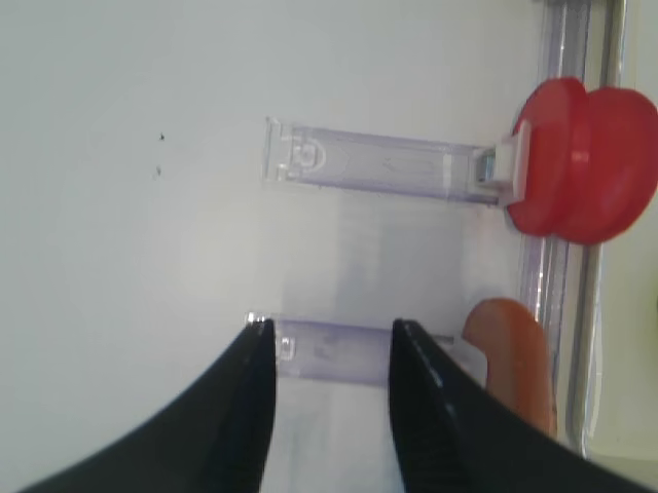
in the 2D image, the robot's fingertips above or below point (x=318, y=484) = above
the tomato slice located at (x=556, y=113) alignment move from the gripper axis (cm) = right: 11.0, up: 3.0
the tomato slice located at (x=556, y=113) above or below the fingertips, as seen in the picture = above
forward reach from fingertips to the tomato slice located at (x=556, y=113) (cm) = 14.4
